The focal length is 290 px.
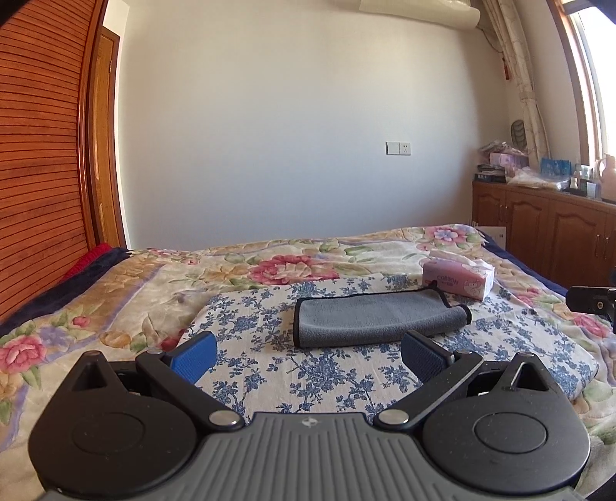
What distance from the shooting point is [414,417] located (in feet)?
0.195

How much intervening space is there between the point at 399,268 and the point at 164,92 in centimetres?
176.6

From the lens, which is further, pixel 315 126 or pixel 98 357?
pixel 315 126

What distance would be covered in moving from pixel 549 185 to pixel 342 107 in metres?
1.260

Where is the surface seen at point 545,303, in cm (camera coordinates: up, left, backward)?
(-8.5, -54.3, -49.5)

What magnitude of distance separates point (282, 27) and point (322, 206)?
1235 mm

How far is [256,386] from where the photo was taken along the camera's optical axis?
13.01 inches

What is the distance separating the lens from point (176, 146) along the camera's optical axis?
1.548 metres

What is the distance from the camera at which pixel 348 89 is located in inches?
59.22

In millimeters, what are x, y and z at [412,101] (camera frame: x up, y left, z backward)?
(1056, -650, -1534)

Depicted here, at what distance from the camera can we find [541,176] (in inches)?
45.79

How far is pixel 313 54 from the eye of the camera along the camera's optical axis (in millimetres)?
1412

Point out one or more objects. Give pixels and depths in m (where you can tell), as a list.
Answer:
- blue-flowered white cloth (308, 370): 0.360 m
- floral quilt (115, 292): 0.601 m
- slatted wooden door (39, 173)
- pink tissue box (457, 278): 0.536 m
- grey towel (373, 317): 0.472 m

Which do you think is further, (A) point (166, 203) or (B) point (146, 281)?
(A) point (166, 203)

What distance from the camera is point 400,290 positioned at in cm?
57.5

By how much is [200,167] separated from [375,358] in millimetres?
1634

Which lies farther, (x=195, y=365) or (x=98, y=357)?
(x=195, y=365)

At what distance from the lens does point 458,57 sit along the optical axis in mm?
1407
